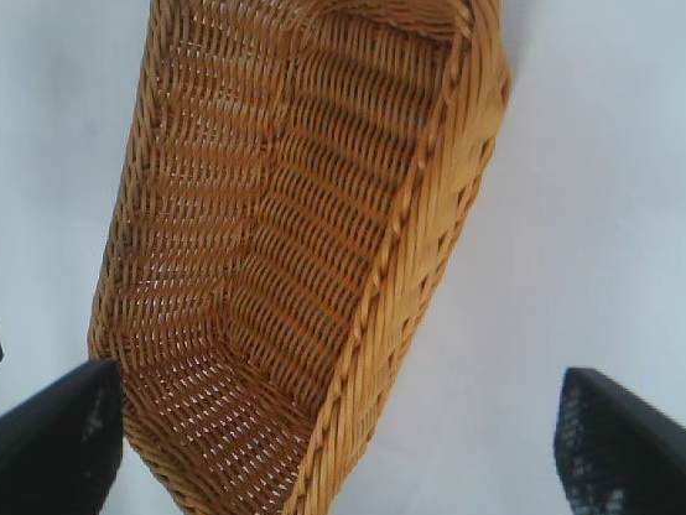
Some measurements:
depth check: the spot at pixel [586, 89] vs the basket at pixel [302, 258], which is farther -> basket at pixel [302, 258]
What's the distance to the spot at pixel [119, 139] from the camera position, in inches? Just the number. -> 19.4
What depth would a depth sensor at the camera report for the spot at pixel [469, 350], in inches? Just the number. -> 11.9
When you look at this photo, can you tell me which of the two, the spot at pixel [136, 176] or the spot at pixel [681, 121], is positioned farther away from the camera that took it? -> spot at pixel [136, 176]
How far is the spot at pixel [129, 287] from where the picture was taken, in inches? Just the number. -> 14.3
